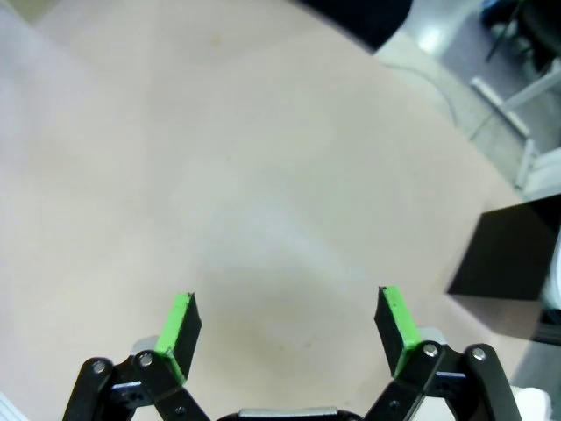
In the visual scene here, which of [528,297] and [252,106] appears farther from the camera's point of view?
[252,106]

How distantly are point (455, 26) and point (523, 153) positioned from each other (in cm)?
93.1

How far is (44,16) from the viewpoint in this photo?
0.289m

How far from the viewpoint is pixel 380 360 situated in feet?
0.987

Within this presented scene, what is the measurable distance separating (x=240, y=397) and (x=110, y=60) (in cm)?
38.6

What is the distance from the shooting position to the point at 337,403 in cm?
28.9

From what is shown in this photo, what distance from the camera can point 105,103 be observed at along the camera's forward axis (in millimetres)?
291

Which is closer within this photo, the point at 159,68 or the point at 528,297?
the point at 528,297

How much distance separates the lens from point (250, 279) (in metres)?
0.294

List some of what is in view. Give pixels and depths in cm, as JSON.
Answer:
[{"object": "black box", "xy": [507, 254], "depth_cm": 25.4}]

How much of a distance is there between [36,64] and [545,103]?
8.797 ft

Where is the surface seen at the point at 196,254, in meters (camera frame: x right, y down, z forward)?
(-0.078, 0.034, 0.289)

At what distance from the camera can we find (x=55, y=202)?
0.274 meters

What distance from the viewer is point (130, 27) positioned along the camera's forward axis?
0.304m

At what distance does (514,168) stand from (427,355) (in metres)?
1.919

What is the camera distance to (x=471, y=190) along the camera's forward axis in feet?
1.112

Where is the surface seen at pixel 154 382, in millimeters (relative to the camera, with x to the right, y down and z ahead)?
(-37, 49, 81)
